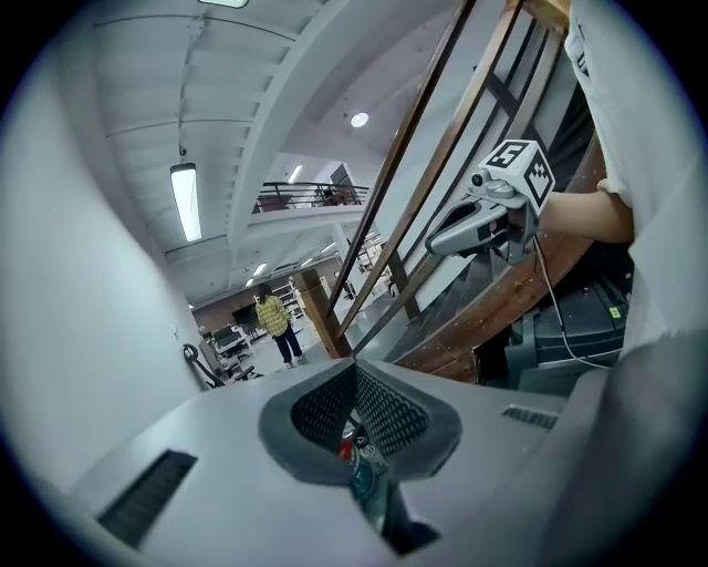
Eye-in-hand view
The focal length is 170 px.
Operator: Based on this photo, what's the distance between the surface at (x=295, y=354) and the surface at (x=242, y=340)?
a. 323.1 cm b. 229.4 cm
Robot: a
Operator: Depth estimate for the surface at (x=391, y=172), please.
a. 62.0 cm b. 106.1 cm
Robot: a
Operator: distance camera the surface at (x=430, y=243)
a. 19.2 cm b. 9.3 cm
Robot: a
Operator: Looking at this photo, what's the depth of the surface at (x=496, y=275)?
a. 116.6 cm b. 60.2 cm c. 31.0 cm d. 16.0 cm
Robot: b
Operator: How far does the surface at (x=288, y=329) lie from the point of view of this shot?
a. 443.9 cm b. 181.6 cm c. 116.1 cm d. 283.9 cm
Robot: d
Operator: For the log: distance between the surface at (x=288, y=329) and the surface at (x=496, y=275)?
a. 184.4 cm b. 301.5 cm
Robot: b
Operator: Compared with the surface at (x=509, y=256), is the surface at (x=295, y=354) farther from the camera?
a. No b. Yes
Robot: b
